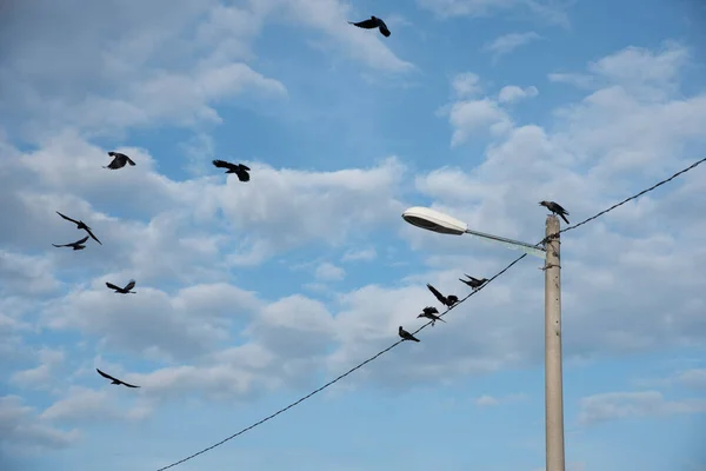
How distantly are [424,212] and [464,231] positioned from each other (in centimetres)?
53

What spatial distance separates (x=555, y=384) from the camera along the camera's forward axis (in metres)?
9.34

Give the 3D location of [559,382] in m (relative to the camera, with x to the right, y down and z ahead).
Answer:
(2.20, 1.56, 9.37)

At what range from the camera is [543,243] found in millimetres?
10234

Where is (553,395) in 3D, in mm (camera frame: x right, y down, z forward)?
(2122, 1687, 9312)

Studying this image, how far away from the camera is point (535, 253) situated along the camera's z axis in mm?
10258

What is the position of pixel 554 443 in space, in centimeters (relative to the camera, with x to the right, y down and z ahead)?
(209, 215, 913)

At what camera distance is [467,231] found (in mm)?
10633

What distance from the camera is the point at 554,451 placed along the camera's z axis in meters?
9.11

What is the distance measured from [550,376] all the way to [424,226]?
253cm

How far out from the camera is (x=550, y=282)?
9.92m

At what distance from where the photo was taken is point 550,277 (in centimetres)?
995

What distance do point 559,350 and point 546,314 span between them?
1.44 feet

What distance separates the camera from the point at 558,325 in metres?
9.65

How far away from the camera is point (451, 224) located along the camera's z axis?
10.7 meters
